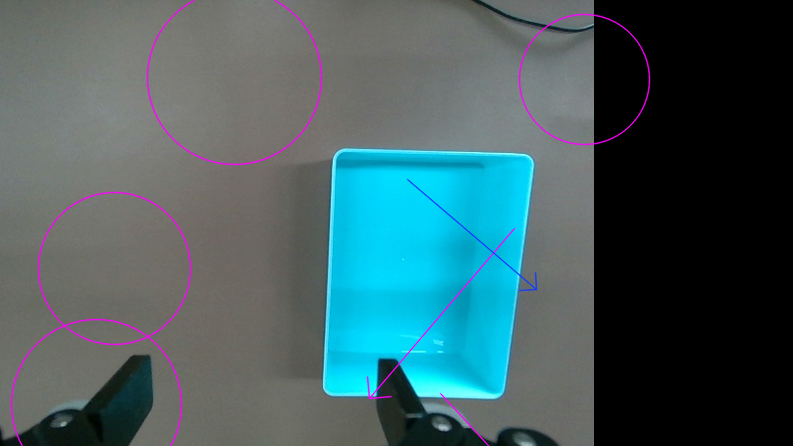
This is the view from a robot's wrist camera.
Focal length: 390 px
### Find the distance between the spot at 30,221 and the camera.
22.3 inches

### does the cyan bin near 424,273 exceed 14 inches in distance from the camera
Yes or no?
Yes

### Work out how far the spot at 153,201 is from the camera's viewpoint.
22.2 inches

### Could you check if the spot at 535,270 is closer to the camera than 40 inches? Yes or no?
Yes

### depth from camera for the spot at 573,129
21.7 inches

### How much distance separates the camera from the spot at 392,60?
21.1 inches

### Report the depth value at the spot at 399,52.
21.0 inches

